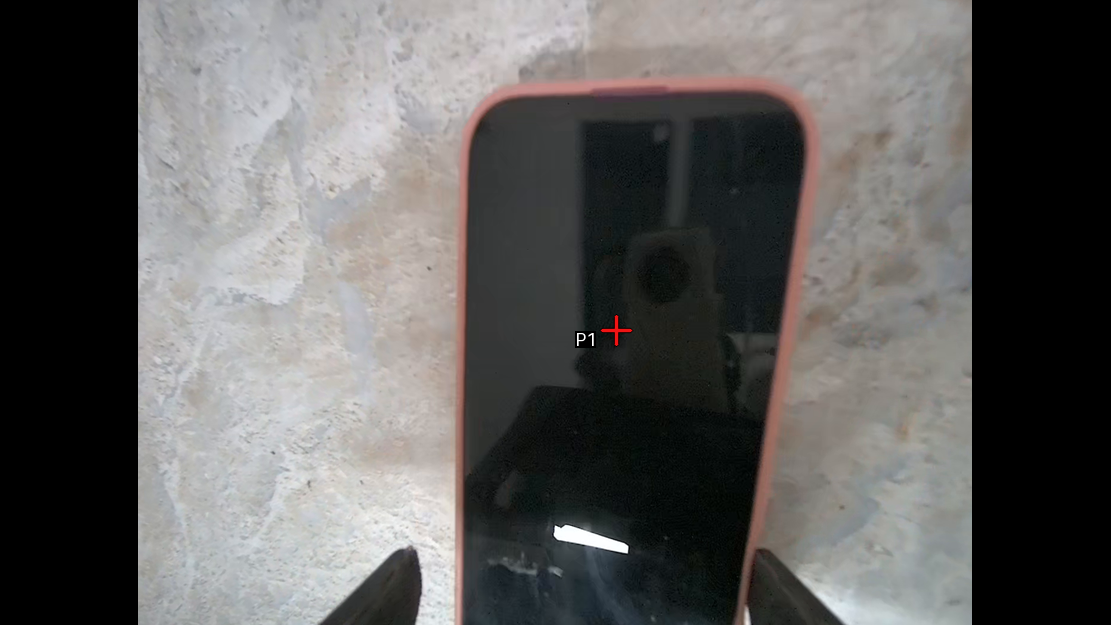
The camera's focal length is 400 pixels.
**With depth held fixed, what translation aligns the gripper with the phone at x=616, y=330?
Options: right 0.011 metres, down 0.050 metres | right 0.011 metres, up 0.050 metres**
right 0.011 metres, up 0.050 metres

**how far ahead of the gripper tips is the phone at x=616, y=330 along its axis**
0.019 metres

